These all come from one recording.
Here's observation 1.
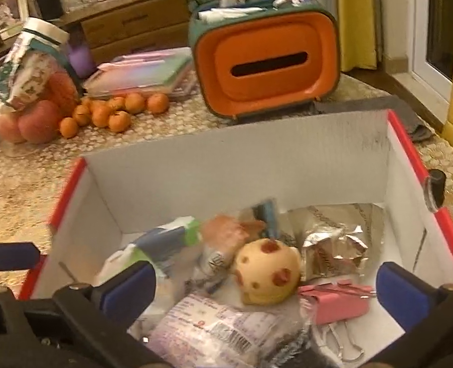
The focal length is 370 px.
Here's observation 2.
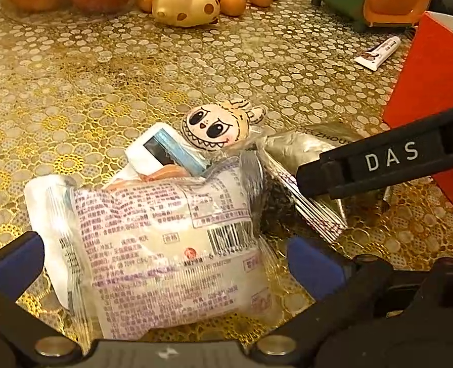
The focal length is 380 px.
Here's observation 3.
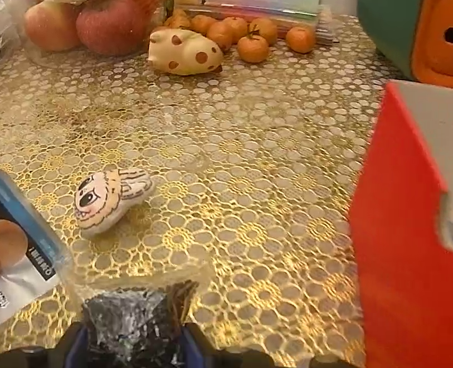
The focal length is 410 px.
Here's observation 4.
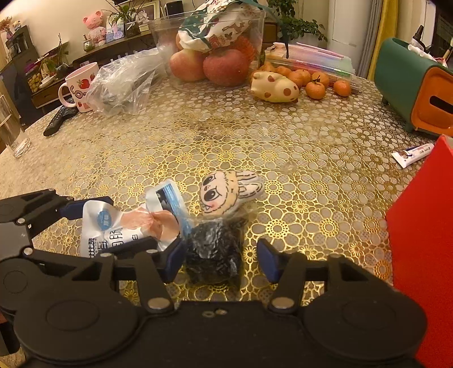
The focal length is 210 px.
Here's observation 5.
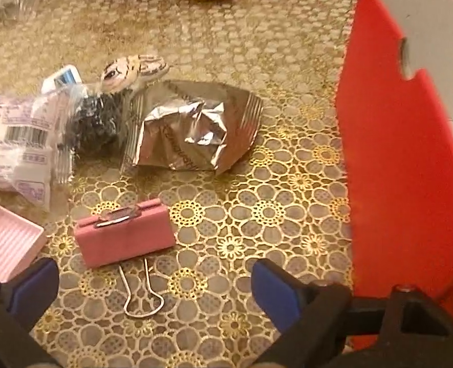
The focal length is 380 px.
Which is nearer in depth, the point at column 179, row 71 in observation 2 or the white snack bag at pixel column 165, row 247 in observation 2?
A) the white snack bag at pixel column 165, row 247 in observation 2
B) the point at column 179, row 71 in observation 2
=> A
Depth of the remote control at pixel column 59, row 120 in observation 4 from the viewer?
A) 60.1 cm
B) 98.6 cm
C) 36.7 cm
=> C
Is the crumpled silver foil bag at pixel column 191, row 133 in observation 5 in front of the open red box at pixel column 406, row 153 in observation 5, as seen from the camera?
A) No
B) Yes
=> A
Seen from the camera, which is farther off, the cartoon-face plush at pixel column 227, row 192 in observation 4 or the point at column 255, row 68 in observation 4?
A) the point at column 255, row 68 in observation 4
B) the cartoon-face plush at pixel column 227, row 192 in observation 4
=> A
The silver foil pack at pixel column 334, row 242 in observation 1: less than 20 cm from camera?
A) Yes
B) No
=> B
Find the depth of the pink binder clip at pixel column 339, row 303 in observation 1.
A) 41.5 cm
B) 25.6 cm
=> B
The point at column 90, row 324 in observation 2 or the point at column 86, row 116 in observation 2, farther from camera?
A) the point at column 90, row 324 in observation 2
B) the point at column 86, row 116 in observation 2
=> B
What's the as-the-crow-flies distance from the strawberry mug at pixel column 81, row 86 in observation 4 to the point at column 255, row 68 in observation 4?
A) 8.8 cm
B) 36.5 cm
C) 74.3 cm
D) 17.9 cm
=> B
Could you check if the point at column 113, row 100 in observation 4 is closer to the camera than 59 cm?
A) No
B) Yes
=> B
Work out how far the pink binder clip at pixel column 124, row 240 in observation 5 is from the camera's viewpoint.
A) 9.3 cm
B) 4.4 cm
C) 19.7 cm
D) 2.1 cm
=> C
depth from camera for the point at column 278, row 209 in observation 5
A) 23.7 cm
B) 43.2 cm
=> A
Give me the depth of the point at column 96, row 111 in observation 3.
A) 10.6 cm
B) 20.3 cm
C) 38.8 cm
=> C
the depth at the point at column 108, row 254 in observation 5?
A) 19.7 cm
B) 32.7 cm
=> A
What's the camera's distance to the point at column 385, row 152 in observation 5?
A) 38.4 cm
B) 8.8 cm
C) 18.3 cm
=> C
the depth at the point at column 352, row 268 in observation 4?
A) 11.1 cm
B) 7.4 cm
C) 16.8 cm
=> B
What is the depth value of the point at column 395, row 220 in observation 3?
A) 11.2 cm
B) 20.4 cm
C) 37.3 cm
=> B
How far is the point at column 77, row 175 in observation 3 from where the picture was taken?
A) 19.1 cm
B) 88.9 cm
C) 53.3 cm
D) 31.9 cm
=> D
